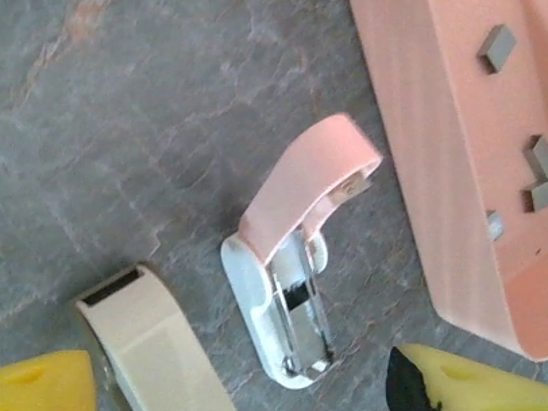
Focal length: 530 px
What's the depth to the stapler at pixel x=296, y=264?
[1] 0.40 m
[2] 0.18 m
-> 2
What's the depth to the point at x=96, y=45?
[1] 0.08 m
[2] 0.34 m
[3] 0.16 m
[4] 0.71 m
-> 3
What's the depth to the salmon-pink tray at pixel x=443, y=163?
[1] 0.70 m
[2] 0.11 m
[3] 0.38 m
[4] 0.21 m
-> 4
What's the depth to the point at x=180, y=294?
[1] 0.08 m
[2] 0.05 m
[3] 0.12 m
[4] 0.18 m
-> 4
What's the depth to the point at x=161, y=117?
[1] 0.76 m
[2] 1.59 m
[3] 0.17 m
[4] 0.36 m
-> 3
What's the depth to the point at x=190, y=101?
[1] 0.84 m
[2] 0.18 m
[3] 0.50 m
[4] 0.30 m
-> 2
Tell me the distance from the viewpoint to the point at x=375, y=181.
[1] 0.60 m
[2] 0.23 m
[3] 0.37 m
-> 2
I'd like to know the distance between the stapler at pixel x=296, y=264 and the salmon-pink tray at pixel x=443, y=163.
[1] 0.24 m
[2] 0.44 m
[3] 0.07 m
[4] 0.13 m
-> 3
